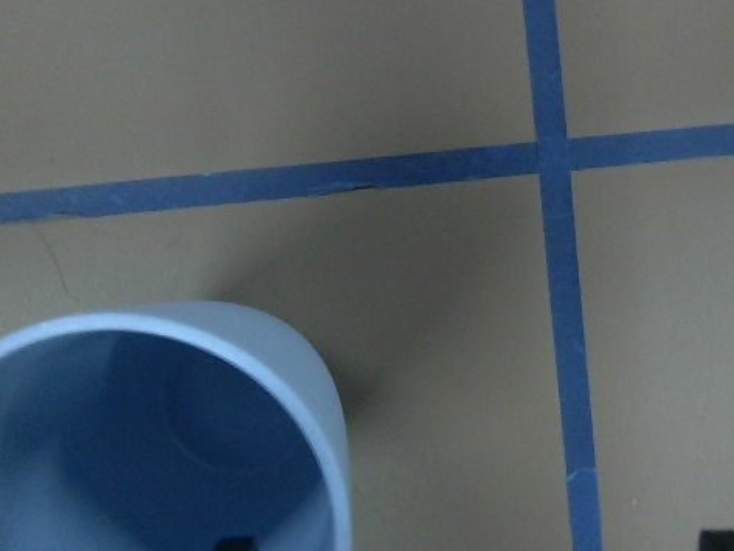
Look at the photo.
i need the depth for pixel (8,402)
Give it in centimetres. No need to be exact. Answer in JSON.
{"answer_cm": 15}
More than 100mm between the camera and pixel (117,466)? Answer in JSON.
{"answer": true}
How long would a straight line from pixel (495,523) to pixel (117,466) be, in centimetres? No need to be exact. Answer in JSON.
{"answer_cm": 12}
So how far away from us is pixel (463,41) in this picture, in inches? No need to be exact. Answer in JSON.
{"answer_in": 9}
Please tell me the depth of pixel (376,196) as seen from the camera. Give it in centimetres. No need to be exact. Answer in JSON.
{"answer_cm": 22}
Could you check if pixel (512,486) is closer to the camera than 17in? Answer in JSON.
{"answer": true}
